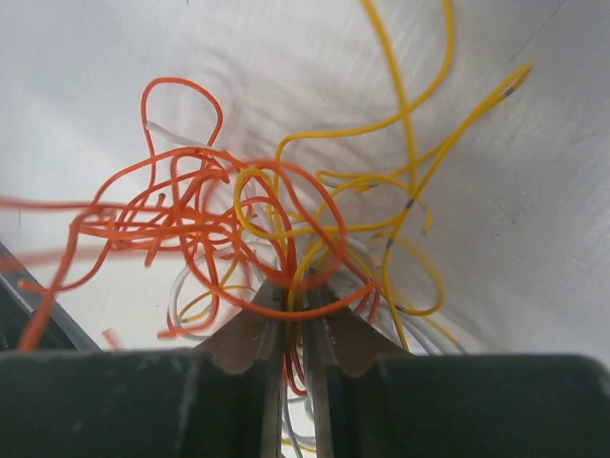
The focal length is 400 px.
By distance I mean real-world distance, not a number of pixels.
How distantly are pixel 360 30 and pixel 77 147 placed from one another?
17.7 cm

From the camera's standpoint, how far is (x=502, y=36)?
0.342ft

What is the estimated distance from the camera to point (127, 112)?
0.623 ft

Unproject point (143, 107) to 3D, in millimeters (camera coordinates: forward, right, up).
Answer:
(180, -74, 56)

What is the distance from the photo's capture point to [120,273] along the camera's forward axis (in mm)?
234

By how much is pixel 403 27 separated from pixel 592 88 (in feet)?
0.171

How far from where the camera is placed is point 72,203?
0.790 ft

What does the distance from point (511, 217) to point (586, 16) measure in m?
0.052

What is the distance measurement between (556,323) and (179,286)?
167 mm

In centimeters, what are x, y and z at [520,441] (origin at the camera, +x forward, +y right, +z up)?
(2.9, 1.6, -1.6)

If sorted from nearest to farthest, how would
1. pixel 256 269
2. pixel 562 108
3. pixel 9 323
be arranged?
pixel 562 108 < pixel 256 269 < pixel 9 323

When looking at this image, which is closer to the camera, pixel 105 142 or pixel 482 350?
pixel 482 350

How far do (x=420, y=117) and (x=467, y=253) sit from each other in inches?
1.76

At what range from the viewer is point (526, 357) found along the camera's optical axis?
0.110 ft

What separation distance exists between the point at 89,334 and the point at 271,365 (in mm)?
259

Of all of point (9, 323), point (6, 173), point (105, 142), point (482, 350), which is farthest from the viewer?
point (9, 323)

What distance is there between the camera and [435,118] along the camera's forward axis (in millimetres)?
118

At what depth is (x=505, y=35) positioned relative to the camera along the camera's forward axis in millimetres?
104

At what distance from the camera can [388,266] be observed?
0.458ft

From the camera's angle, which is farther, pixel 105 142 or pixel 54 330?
pixel 54 330

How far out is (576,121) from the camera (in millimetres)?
101

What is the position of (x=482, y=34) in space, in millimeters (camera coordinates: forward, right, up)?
(106, 48, 52)

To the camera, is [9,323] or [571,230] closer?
[571,230]
